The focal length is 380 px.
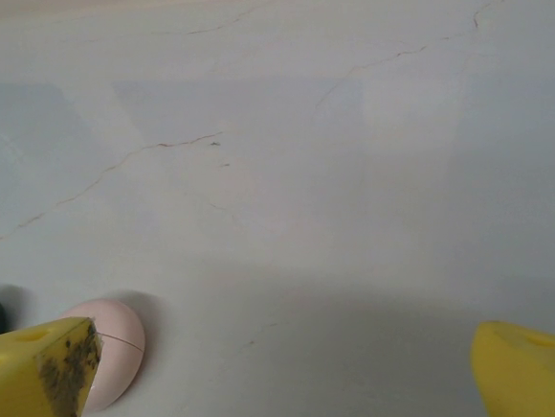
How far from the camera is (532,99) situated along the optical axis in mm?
224

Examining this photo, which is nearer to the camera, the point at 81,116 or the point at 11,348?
the point at 11,348

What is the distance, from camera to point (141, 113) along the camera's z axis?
0.998 ft

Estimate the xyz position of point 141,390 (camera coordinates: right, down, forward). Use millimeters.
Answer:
(-60, 80, 165)

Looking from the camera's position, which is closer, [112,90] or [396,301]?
[396,301]

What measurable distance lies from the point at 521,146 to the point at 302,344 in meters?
0.160

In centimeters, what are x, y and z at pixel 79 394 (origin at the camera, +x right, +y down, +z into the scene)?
(-4.6, 4.4, 8.8)

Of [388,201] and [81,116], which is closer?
[388,201]

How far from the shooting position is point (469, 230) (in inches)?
7.10

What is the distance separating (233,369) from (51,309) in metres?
0.112

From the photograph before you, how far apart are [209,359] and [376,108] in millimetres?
183

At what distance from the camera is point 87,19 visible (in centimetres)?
46.9

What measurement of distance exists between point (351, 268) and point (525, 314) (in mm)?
73

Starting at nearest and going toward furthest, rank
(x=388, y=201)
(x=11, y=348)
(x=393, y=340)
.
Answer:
(x=11, y=348)
(x=393, y=340)
(x=388, y=201)

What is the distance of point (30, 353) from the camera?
0.235 feet

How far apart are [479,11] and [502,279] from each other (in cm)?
24.0

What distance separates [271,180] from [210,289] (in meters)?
0.075

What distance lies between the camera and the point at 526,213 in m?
0.179

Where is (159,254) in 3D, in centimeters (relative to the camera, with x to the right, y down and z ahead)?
(-6.6, 2.6, 21.0)

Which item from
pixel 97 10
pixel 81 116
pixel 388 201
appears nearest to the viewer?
pixel 388 201

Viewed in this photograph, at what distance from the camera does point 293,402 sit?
0.493ft

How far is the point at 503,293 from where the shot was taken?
15.9 centimetres

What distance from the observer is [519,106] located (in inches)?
8.78
